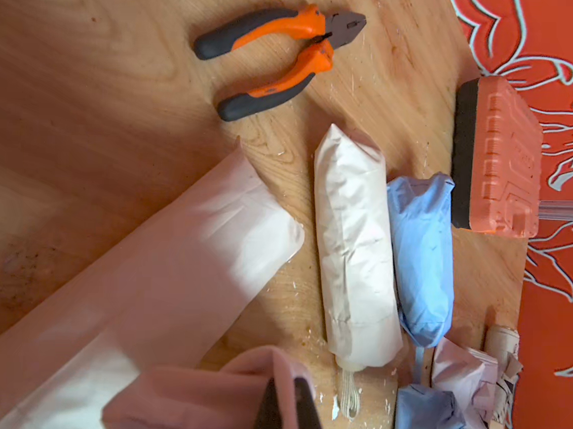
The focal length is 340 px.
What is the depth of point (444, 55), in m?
0.44
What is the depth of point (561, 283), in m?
0.81
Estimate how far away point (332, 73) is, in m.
0.28
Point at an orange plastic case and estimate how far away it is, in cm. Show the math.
Pixel: (496, 154)
Endpoints: (493, 233), (500, 77)
Size in pixels = √((500 - 493)² + (233 - 77)²) = 156 px
Real size ≈ 18.6 cm
Distance = focal length · real size / size in pixels = 340 · 18.6 / 156 = 40.5 cm
